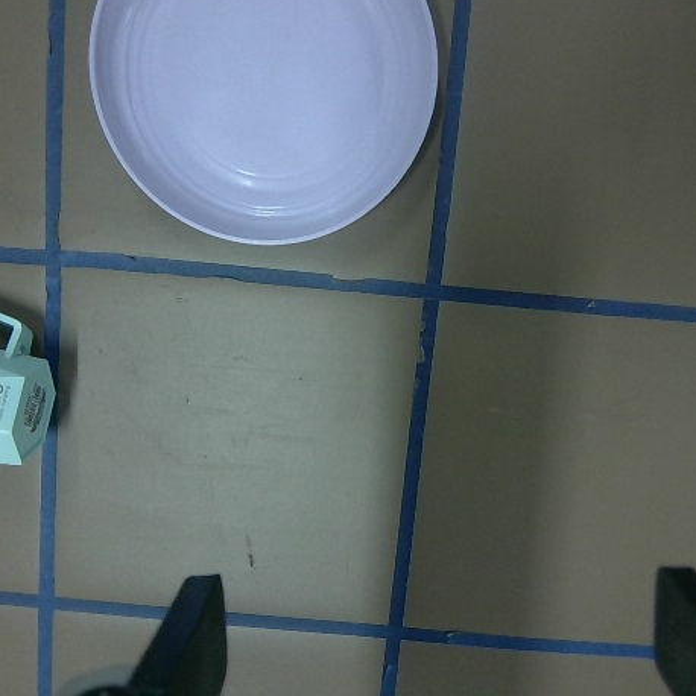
Cam-frame TCP up/down to face the plate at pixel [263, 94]: Up
the plate lateral side vs the fingertips: Left
axial distance tip to the plate: 11.3 inches
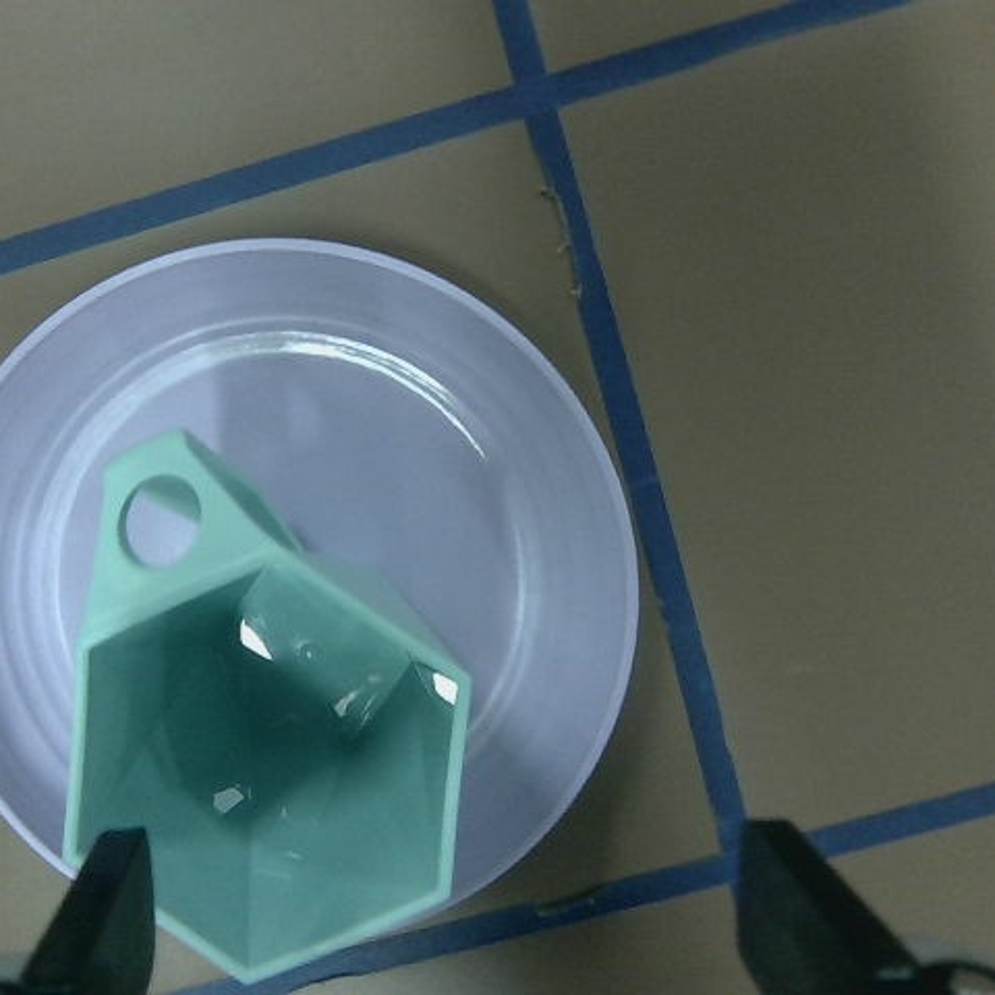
Cam-frame TCP up/down to face the plate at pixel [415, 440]: Up
axial distance tip to the plate: 5.1 inches
